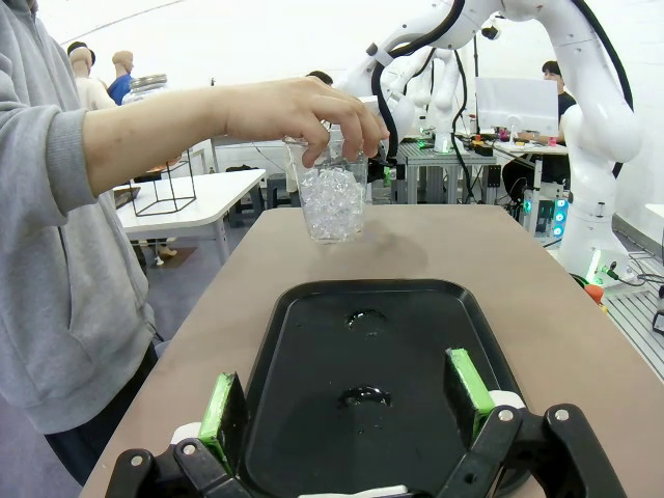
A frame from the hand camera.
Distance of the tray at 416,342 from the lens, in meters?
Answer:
around 0.422 m
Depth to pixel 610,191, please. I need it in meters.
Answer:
around 0.638 m
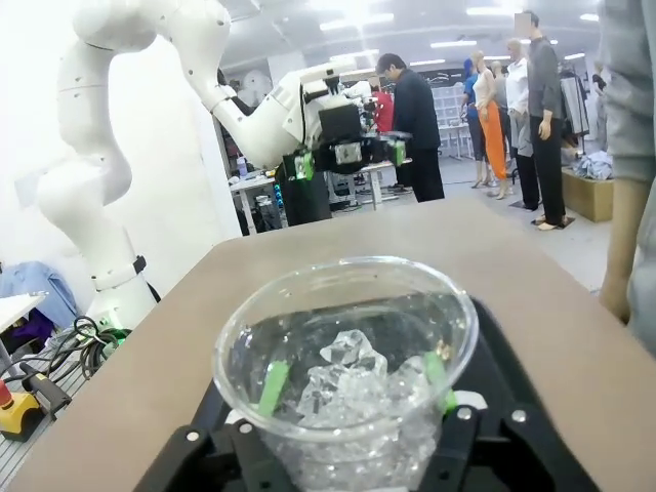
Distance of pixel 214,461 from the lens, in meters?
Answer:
around 0.096 m
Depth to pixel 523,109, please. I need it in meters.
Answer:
around 2.934 m
